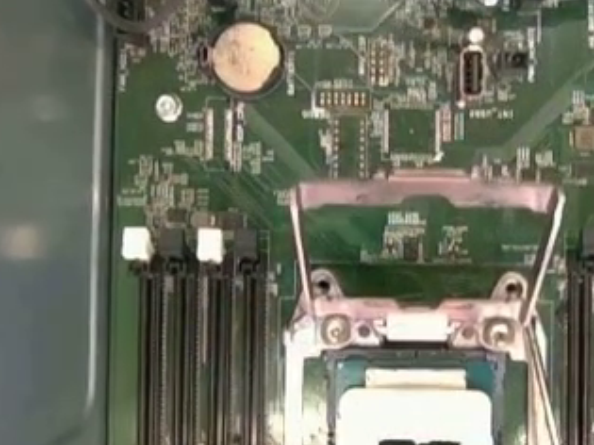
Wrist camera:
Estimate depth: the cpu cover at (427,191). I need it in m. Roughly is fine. 0.21 m
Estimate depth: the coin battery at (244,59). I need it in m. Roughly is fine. 0.22 m
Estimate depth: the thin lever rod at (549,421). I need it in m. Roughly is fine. 0.21 m
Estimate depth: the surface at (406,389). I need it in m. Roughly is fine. 0.21 m
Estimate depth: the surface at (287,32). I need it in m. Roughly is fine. 0.22 m
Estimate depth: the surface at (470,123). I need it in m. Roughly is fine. 0.22 m
